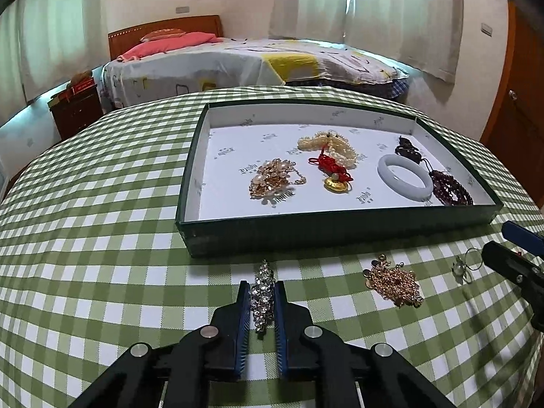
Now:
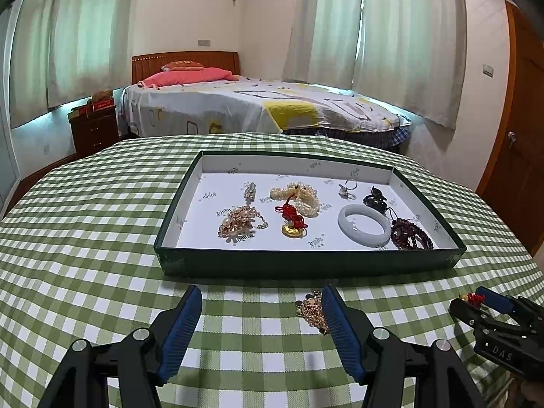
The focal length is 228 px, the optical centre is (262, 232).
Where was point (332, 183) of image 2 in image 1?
[359, 133]
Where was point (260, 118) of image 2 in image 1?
[260, 70]
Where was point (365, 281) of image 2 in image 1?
[423, 241]
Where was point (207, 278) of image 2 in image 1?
[247, 254]
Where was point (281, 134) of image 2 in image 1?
[285, 86]
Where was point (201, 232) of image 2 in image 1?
[229, 195]
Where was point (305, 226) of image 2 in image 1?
[349, 179]
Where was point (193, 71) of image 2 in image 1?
[175, 38]
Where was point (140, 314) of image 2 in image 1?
[169, 317]
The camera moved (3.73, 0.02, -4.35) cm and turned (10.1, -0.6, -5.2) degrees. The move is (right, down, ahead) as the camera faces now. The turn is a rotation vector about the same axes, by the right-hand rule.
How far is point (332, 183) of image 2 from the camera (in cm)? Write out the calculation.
In image 1: (359, 133)
Lens distortion: too large to triangulate
Estimated depth ≈ 33.1 cm
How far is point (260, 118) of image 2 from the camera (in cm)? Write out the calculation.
In image 1: (260, 70)
Lens distortion: too large to triangulate
Estimated depth ≈ 55.7 cm
